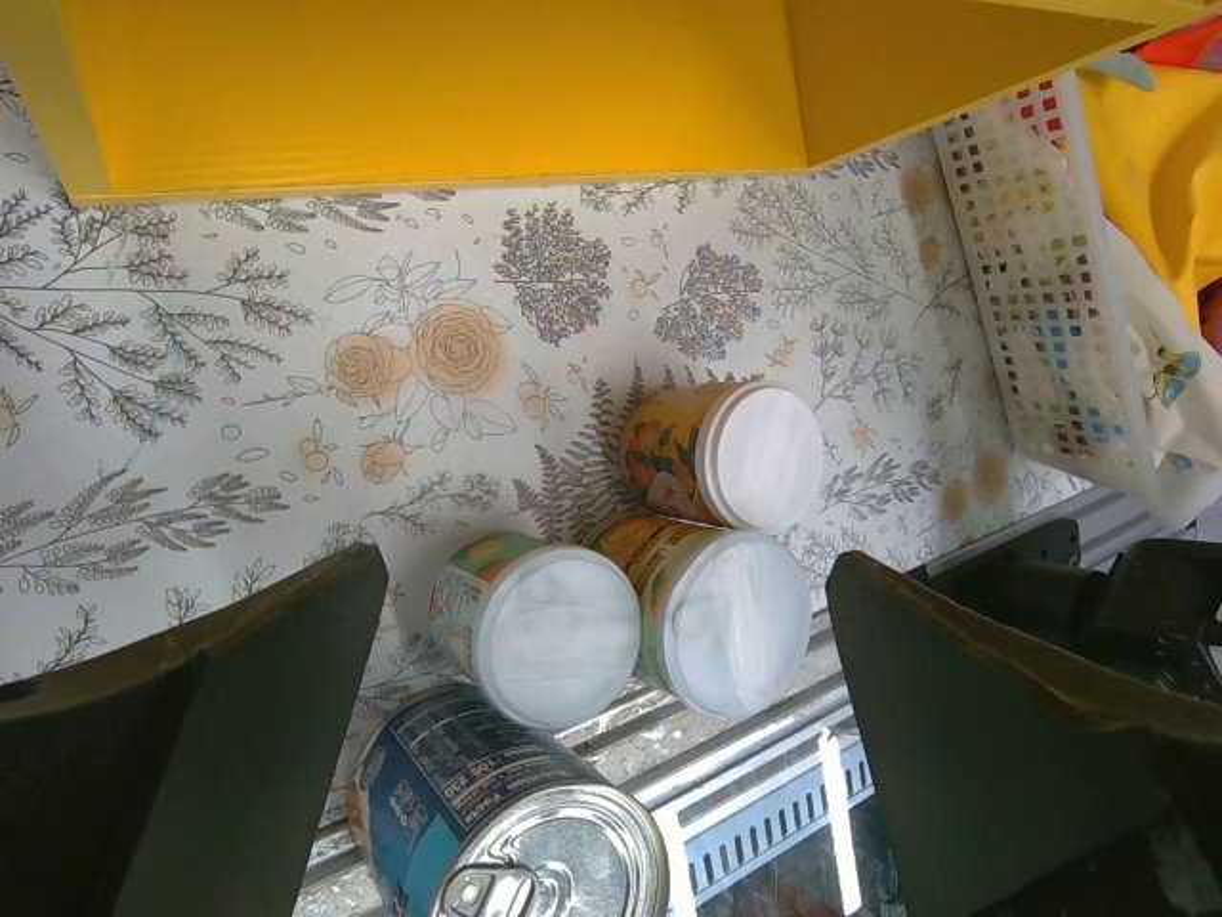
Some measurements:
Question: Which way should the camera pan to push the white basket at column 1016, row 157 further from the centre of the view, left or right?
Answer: left

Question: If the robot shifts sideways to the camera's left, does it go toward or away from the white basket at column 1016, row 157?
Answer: away from

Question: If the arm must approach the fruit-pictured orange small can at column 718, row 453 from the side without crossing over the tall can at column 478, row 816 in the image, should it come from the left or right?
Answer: right

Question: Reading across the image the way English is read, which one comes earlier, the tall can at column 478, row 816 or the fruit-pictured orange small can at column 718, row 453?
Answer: the tall can

